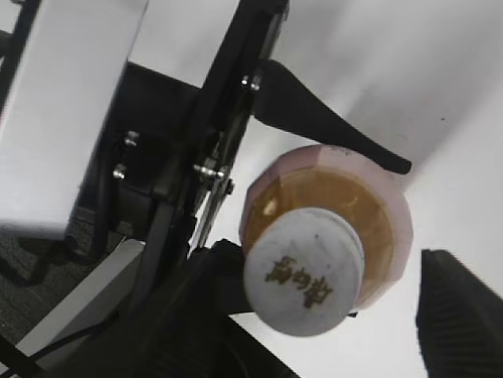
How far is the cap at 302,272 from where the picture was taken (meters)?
It's about 0.115m away.
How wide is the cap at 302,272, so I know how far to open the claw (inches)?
It measures about 1.2in.
